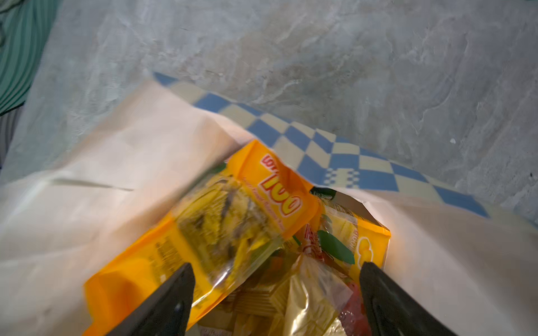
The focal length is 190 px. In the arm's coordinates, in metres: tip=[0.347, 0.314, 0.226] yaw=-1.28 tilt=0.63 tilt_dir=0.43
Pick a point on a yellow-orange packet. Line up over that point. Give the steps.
Yellow-orange packet: at (232, 221)
Going straight down, the gripper lands at: (279, 255)
Error right in the picture ≈ -0.028 m
Error up in the picture ≈ 0.020 m
Picture right, in the arm's axes = (cos(yaw), sin(yaw)) = (cos(-1.28), sin(-1.28)) = (0.287, -0.958)
Picture up, in the arm's axes = (-sin(yaw), cos(yaw)) = (0.958, 0.287)
Move = error right × picture right + error up × picture up = -0.028 × (0.287, -0.958) + 0.020 × (0.958, 0.287) = (0.011, 0.033) m
Target = tip + move = (0.347, 0.314) + (0.011, 0.033) = (0.358, 0.347) m
Length of the move = √(0.011² + 0.033²) = 0.035 m
Lined up before moving (within 0.02 m)? 0.035 ≥ 0.02, so no
